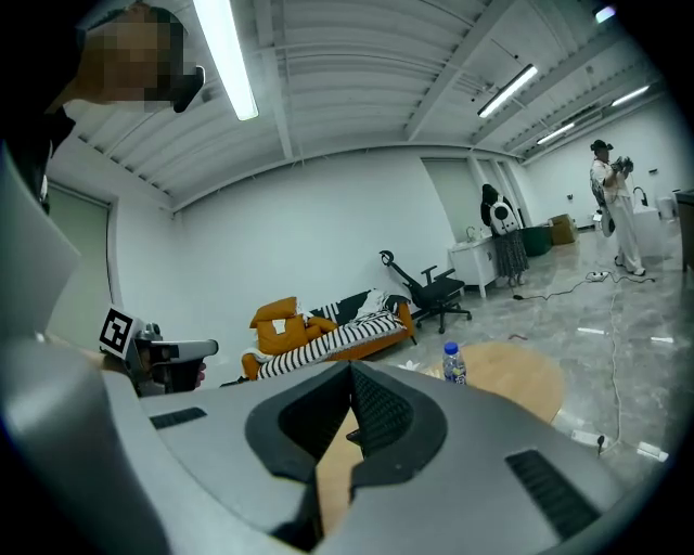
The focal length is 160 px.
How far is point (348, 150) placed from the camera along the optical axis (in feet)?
6.56

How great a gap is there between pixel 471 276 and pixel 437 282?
2.089ft

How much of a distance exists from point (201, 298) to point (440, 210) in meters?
3.81

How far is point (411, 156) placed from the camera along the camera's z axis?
91.56 inches

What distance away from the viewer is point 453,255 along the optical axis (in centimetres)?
227.5

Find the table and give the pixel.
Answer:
[510,375]

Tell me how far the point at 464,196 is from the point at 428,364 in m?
3.13

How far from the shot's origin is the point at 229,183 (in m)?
1.78

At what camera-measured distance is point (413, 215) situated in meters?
2.27

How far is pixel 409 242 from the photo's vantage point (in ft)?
7.37

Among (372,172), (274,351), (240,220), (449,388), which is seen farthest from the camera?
(372,172)

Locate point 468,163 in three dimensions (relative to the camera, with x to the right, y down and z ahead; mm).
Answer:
(2645, -2570, 2687)

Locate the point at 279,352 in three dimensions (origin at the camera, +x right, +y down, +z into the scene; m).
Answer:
(-0.711, 0.749, 1.505)

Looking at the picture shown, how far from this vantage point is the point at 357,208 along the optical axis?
213.9 centimetres

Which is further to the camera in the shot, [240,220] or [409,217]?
[409,217]

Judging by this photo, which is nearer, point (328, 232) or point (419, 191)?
point (328, 232)

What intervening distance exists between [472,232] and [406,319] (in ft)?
6.80

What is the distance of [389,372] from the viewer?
91mm
